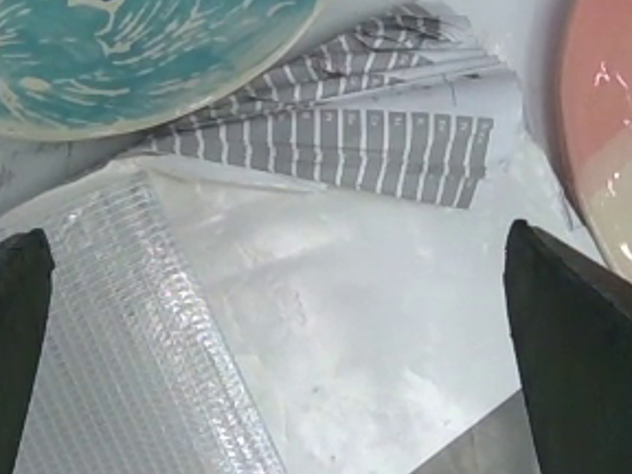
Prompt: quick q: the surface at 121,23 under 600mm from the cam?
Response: Yes

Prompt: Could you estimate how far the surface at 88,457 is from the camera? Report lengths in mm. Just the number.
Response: 260

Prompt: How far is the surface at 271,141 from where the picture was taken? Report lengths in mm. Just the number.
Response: 277

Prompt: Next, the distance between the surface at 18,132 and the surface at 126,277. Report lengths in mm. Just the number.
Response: 55

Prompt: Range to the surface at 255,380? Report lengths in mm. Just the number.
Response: 279

